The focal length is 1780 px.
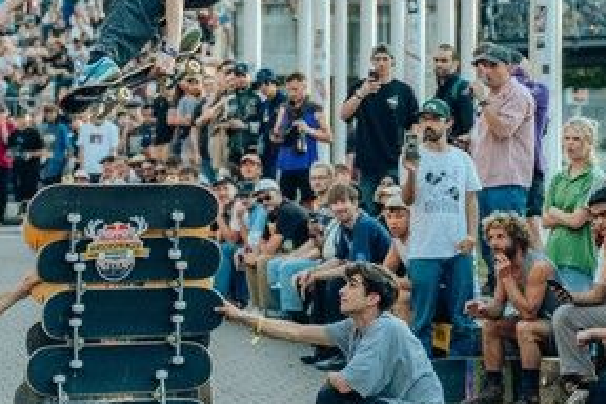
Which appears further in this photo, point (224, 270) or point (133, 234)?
point (224, 270)

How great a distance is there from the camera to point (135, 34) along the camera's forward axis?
32.4 ft

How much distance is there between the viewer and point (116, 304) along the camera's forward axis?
11.1 metres

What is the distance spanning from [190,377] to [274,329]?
0.71 metres

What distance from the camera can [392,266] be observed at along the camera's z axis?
15804mm

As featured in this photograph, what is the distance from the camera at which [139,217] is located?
11.2 m

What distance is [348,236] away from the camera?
53.3ft

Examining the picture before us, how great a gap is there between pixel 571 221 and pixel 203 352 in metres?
3.63

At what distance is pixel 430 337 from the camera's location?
1504cm

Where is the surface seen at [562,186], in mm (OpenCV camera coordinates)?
(2022, -126, 14050)

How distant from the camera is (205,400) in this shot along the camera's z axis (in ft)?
39.0

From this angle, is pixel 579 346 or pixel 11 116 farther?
pixel 11 116

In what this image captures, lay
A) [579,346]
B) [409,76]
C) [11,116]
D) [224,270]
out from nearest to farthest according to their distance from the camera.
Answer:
[579,346]
[224,270]
[409,76]
[11,116]

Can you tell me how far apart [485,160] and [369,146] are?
104 inches

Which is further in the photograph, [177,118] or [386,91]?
[177,118]

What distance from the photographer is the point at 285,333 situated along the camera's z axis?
1107 centimetres

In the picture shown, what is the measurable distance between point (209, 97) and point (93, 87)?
13.2 m

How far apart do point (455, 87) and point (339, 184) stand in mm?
1621

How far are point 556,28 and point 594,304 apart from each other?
6.30m

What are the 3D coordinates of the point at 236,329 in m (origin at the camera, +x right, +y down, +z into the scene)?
(-0.75, 1.44, 20.22)

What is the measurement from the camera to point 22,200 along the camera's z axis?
1289 inches

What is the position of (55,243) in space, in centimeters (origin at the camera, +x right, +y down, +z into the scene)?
(-153, 26, 1093)

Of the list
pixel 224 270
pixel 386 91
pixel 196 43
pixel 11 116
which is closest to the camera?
pixel 196 43
